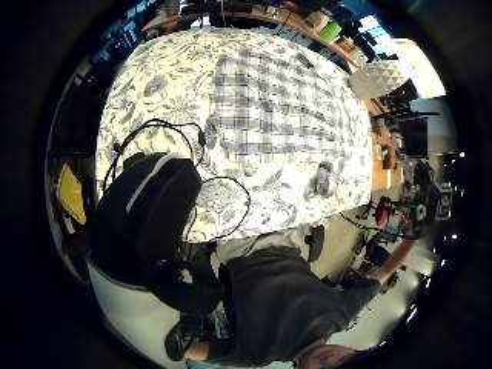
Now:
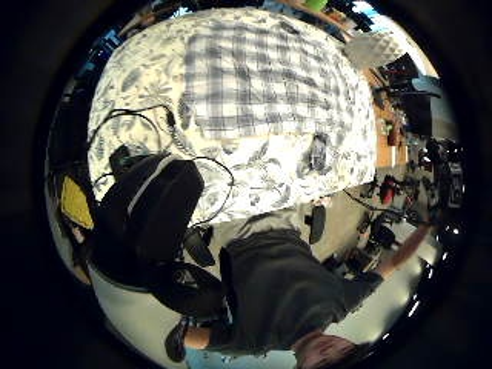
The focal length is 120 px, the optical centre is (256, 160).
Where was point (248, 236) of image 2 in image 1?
[250, 253]
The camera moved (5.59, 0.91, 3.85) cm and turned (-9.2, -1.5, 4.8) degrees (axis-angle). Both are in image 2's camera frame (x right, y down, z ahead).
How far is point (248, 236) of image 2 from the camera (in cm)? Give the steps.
Match in image 1: (250, 253)
Lens distortion: too large to triangulate
Depth by eye ~ 45.6 cm
